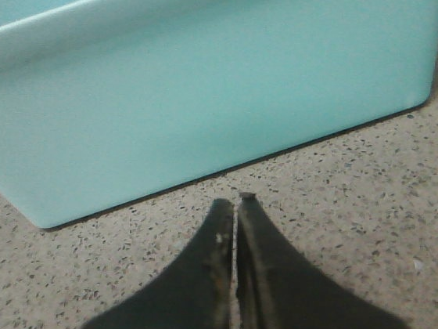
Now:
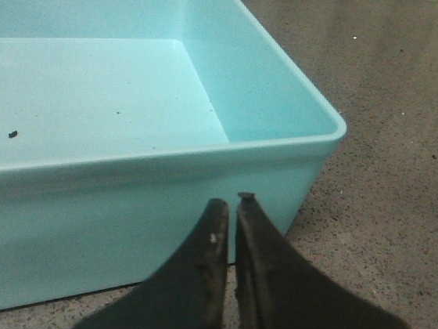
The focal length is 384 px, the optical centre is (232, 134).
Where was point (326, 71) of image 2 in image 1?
out of view
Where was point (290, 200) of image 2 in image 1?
[424, 0]
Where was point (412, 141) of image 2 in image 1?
out of view
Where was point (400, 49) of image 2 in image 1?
out of view
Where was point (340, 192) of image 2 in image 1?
out of view
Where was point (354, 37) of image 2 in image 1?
out of view
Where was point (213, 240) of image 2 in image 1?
on the gripper
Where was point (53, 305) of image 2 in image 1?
[202, 182]
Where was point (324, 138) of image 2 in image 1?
out of view
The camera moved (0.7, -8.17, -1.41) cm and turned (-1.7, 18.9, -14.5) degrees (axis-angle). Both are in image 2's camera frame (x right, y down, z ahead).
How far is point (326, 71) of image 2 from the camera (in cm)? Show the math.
Match in image 1: out of view, so can't triangulate
Depth: about 46.1 cm
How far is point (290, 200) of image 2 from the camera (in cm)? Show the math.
Match in image 1: (424, 0)
Lens distortion: small
Without the rotation = (424, 0) rotated by (1.7, -18.9, 14.5) degrees = (311, 35)
Disparity in y = 35 - 200 = -165 px
Pixels from centre = 35 - 134 = -99 px
Depth = (focal length * move down - pixels from centre * move ahead) / disparity = (384 * (-8.17) - (-99) * (-1.41)) / (-165) = (-3137.28 - 139.59) / (-165) = -3276.87 / (-165) = 19.9 cm
